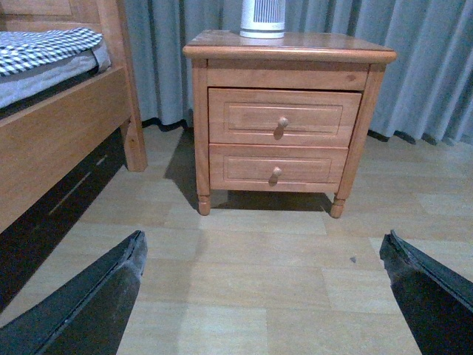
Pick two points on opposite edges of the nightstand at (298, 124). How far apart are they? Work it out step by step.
Actual size ≈ 42.5 cm
Edge pixels: (193, 122), (368, 126)
Size in pixels = √((368 − 193)² + (126 − 122)²) = 175 px
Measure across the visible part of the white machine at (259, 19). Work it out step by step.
Actual size ≈ 10.7 cm
Edge pixels: (242, 19), (284, 19)
Size in pixels = 284 − 242 = 42 px
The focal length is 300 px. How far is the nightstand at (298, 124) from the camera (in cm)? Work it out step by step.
Distance = focal length × actual size / size in pixels = 300 × 42.5 / 175 = 72.9 cm
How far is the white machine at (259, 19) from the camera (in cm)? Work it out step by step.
Distance = focal length × actual size / size in pixels = 300 × 10.7 / 42 = 76.4 cm
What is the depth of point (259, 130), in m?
0.735
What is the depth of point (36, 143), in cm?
53.4
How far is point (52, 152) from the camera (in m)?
0.578
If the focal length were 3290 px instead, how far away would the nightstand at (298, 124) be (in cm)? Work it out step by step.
Distance = focal length × actual size / size in pixels = 3290 × 42.5 / 175 = 799.0 cm
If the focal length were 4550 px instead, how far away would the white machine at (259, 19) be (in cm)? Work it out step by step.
Distance = focal length × actual size / size in pixels = 4550 × 10.7 / 42 = 1159.2 cm
